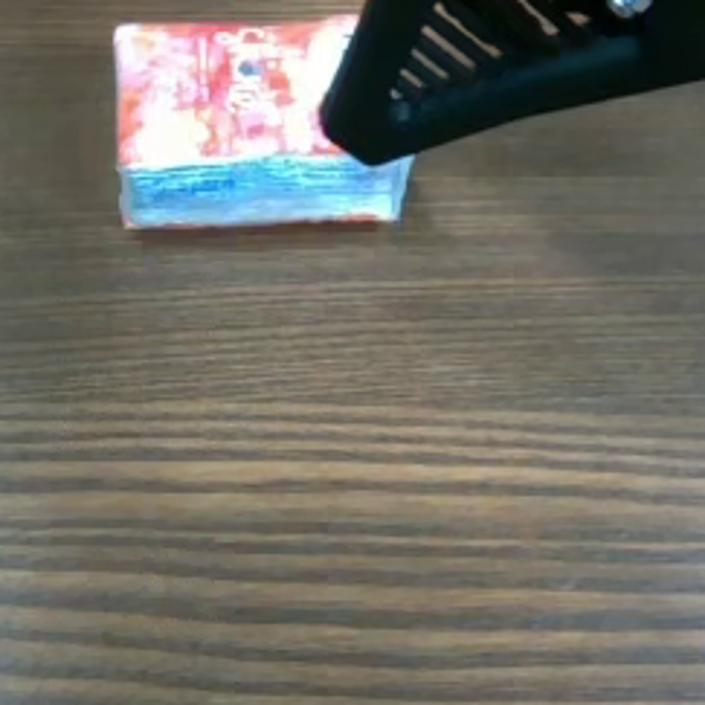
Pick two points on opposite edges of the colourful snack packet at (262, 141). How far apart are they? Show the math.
True span ≈ 5.0 cm
Opposite edges: (260, 26), (265, 220)
Span in pixels = √((265 - 260)² + (220 - 26)²) = 194 px
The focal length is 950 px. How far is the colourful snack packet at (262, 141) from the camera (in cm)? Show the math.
Distance from the camera = focal length × true span / span in pixels = 950 × 5.0 / 194 = 24.5 cm
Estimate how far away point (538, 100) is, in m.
0.172
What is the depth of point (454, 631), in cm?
21.2
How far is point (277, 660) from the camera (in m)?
0.208
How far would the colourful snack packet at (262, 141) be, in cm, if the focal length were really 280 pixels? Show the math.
Distance from the camera = focal length × true span / span in pixels = 280 × 5.0 / 194 = 7.2 cm
